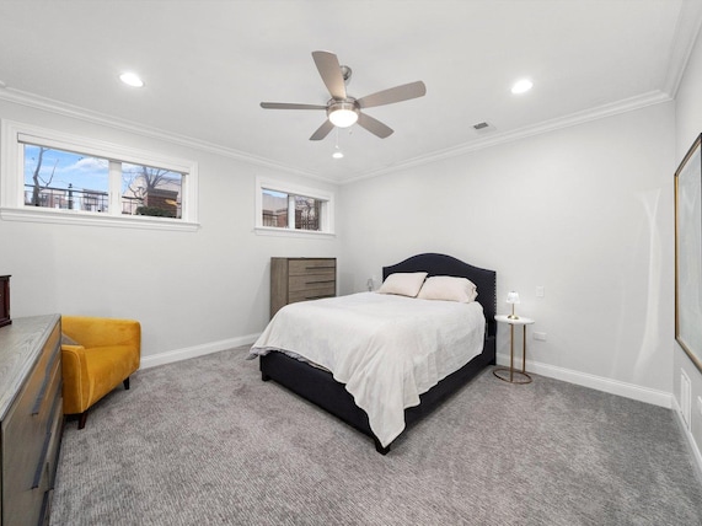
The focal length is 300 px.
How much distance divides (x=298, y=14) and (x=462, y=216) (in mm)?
2841

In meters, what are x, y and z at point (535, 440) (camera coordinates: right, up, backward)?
(1.26, -1.22, -2.04)

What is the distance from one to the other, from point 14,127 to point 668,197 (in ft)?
18.6

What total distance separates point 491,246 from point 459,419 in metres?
2.07

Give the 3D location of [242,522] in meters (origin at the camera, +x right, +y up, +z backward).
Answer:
(-0.52, -1.25, -1.41)

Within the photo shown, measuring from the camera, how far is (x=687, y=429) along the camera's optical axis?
2.02m

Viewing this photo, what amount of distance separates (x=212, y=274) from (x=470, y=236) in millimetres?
3331

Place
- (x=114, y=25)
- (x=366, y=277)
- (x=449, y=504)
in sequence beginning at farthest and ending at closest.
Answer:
(x=366, y=277) > (x=114, y=25) > (x=449, y=504)

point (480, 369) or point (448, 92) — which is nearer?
point (448, 92)

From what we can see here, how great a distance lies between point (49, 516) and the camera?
139cm

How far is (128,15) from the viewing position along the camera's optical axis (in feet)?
5.74

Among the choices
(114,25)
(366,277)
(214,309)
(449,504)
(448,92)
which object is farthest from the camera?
(366,277)

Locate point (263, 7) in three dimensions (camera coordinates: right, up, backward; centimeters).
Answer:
(-51, 148, -171)

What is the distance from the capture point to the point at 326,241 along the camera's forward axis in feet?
17.1

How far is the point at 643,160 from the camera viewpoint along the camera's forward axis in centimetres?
265

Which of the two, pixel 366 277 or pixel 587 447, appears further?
pixel 366 277

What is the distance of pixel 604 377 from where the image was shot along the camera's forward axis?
2.82 m

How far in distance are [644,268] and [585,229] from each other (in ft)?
1.83

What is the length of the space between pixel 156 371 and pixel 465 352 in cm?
318

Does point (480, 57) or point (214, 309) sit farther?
point (214, 309)

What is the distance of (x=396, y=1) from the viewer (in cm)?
167

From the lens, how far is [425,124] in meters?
3.21

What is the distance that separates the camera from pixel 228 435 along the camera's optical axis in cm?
208
